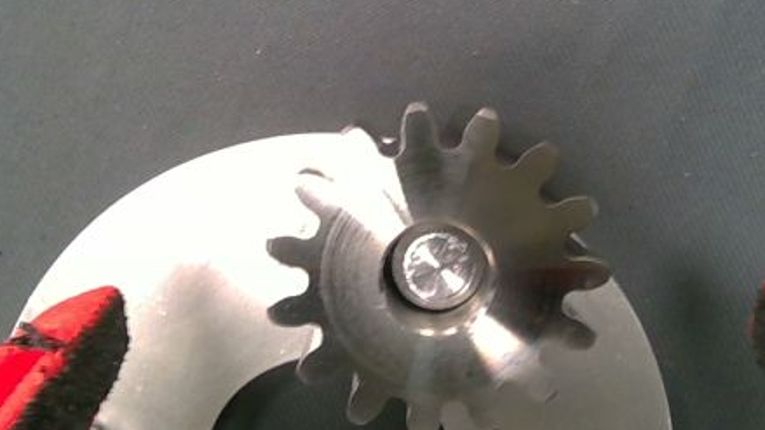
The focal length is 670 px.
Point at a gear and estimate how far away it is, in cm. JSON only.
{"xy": [441, 265], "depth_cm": 8.9}
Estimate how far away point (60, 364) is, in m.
0.07
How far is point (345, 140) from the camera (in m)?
0.09
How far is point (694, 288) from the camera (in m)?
0.13
